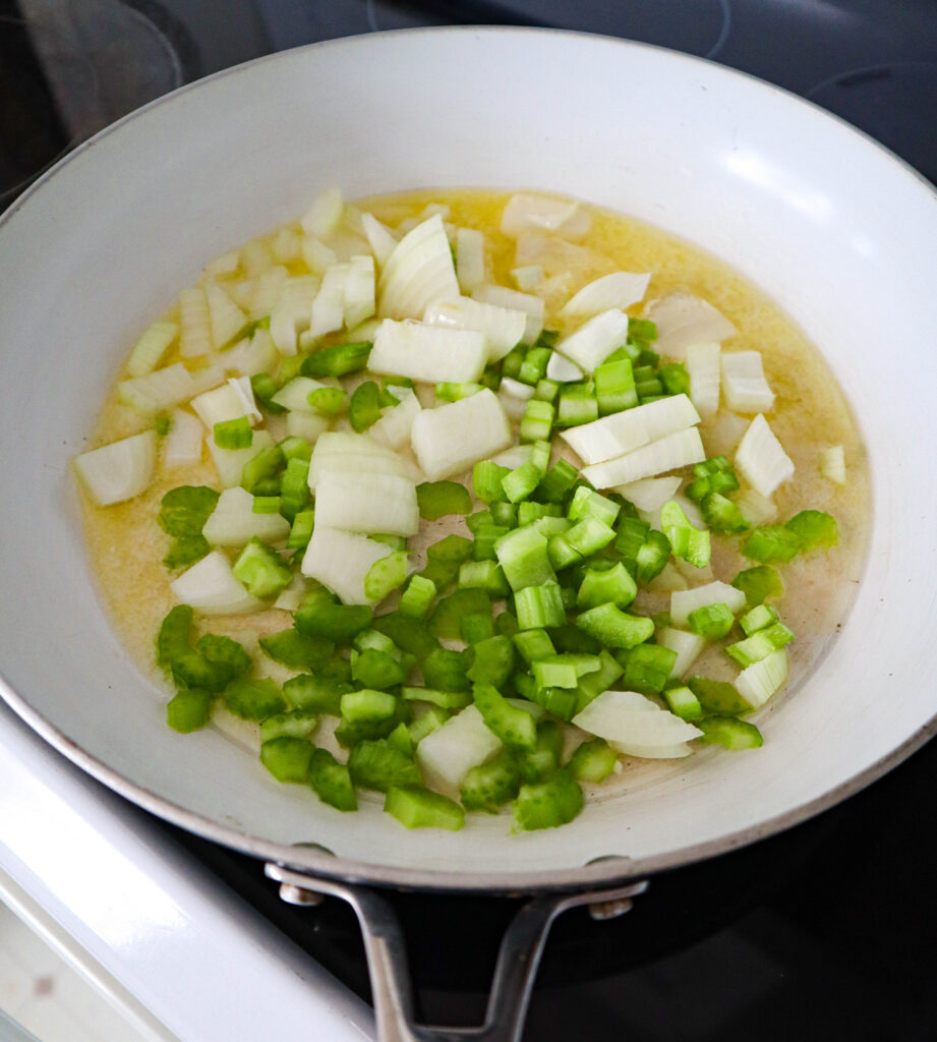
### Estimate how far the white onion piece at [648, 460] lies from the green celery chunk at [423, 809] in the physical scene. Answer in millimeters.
118 mm

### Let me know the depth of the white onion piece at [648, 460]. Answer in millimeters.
405 mm

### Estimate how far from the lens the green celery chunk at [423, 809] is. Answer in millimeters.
343 mm

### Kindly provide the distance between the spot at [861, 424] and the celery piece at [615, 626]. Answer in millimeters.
106 mm

